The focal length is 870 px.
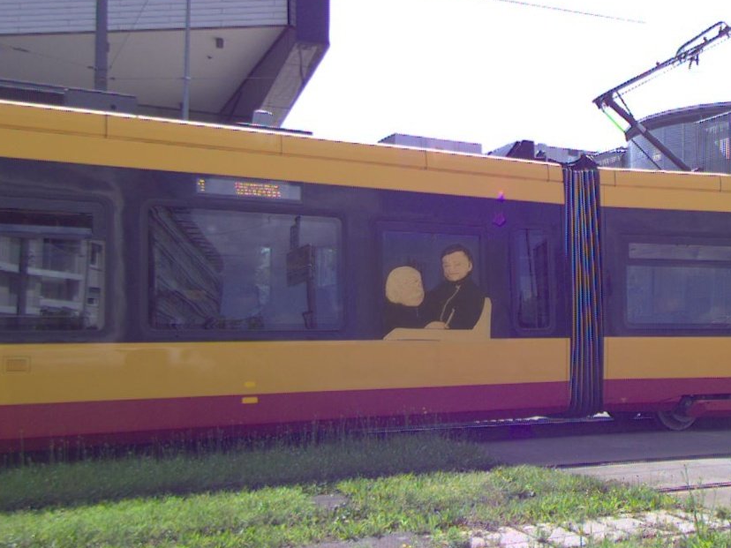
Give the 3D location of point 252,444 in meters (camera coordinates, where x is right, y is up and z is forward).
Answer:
(-1.09, -1.62, 8.82)

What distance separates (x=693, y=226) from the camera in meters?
10.9

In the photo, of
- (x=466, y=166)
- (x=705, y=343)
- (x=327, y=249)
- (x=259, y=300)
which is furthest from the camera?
(x=327, y=249)

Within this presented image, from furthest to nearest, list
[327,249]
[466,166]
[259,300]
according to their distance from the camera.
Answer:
[327,249] → [466,166] → [259,300]

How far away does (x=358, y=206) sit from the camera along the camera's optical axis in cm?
965

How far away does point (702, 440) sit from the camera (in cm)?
902

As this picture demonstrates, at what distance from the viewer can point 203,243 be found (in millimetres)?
10615

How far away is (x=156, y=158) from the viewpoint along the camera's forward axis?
8.81m

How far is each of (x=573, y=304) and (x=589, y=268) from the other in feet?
1.64

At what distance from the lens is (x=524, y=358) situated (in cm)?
1015

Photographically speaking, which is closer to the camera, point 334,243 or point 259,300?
point 259,300

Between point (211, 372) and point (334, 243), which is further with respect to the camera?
point (334, 243)

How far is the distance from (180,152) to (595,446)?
507 centimetres

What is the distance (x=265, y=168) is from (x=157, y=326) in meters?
1.86

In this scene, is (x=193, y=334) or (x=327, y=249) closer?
(x=193, y=334)

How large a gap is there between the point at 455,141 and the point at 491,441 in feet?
11.5

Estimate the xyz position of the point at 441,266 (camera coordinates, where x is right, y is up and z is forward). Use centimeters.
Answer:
(109, 11, 1230)

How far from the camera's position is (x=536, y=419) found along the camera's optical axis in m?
11.4

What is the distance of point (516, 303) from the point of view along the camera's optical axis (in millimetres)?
10111

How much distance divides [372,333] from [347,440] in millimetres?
1133

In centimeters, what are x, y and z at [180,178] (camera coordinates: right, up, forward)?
(-175, 88, 884)

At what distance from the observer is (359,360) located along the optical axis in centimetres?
940

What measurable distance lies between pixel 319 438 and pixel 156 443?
178cm
